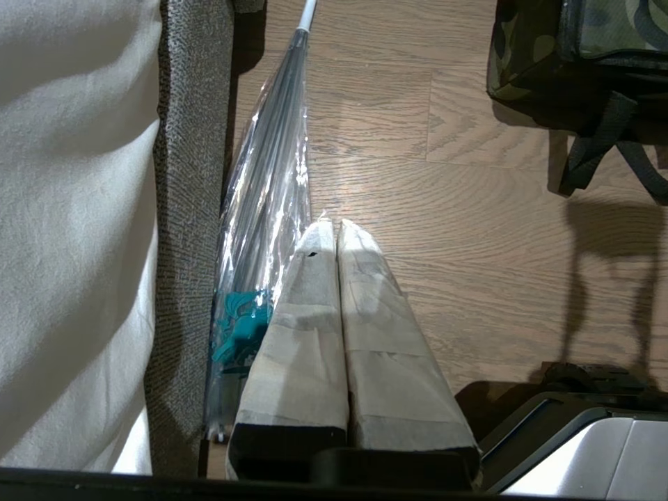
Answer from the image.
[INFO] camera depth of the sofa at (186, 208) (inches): 13.6
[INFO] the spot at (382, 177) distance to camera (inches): 24.6
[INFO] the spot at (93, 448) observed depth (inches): 8.0
